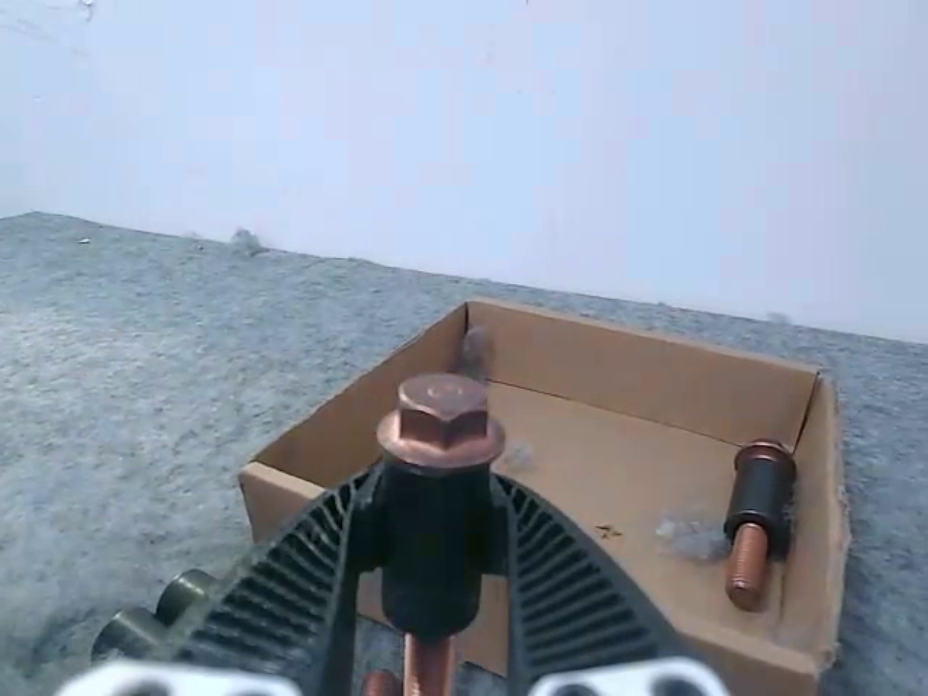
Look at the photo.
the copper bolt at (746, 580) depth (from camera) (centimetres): 19.4
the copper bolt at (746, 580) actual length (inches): 1.1
